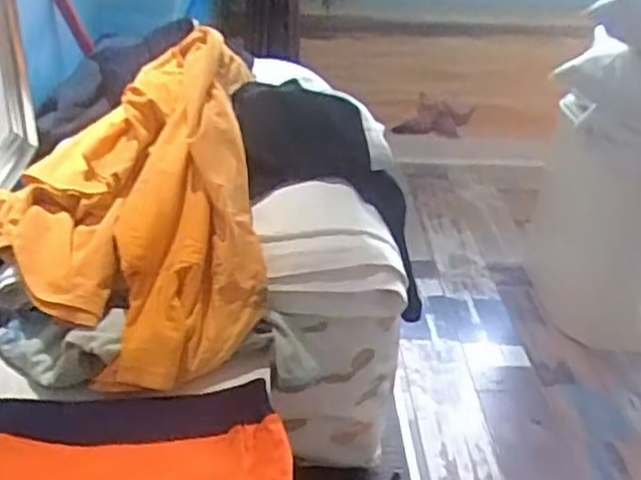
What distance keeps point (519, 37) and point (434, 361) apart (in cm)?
139.3

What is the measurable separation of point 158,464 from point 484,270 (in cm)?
206.6

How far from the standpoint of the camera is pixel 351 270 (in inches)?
30.97

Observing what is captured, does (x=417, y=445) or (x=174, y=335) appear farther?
(x=417, y=445)

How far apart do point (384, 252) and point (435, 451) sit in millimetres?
1076

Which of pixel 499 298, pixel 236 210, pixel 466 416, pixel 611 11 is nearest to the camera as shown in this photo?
pixel 236 210

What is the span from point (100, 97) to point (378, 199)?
39.8 centimetres

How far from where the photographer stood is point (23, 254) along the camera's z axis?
0.738 metres

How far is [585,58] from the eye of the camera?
68.82 inches

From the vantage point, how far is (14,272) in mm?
756

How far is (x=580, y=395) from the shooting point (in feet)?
6.432

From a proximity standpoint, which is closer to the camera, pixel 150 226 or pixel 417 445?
pixel 150 226

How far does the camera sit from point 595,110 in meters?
1.848

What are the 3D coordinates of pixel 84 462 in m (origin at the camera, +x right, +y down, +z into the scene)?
(-0.208, 0.196, 0.626)

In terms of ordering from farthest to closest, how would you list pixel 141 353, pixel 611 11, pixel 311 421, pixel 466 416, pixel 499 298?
1. pixel 499 298
2. pixel 466 416
3. pixel 611 11
4. pixel 311 421
5. pixel 141 353

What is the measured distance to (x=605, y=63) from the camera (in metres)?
1.713

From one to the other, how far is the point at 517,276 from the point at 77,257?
6.622ft

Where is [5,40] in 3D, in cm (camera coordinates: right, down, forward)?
(-38.8, -24.6, 87.9)

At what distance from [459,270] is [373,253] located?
5.892 feet

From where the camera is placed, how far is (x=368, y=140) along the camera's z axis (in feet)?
2.886

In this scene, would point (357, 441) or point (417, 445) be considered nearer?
point (357, 441)

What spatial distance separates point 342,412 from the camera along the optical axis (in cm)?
90.3

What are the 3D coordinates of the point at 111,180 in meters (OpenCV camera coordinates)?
(-0.228, -0.065, 0.778)
